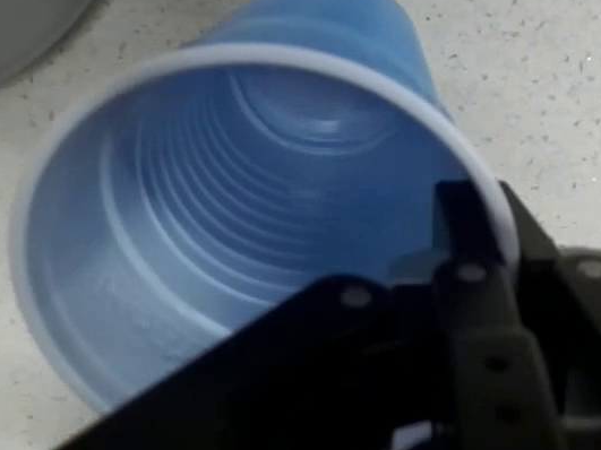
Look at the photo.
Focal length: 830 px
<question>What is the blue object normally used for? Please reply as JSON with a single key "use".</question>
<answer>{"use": "holding drinks"}</answer>
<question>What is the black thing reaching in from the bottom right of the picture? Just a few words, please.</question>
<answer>A robot gripper</answer>
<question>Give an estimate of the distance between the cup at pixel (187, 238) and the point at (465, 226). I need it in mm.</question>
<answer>They're about 86mm apart.</answer>
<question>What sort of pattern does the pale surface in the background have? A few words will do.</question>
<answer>Small dark specks</answer>
